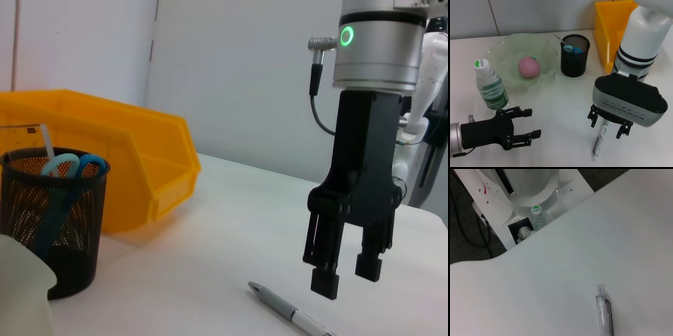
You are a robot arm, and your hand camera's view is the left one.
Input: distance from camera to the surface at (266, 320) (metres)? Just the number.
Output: 0.368
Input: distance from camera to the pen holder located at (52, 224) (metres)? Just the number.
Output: 0.331
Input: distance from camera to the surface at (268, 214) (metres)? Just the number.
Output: 0.611
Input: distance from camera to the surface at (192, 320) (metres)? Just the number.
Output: 0.351
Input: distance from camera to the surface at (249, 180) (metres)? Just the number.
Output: 0.752
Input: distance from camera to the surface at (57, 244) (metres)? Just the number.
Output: 0.338
